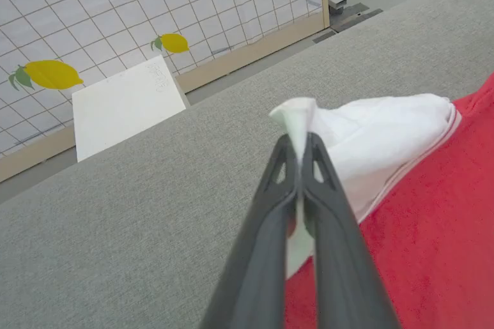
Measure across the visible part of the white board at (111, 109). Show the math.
Real span ≈ 22.8 cm
Opposite edges: (74, 128), (175, 80)
Span in the image = √((175 - 74)² + (128 - 80)²) = 112 px
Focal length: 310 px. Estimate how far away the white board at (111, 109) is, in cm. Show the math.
Depth = focal length · real span / span in the image = 310 · 22.8 / 112 = 63.1 cm
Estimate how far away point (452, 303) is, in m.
0.165
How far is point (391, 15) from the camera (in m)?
0.367
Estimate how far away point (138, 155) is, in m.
0.286
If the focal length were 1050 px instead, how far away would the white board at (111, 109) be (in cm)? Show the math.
Depth = focal length · real span / span in the image = 1050 · 22.8 / 112 = 213.8 cm
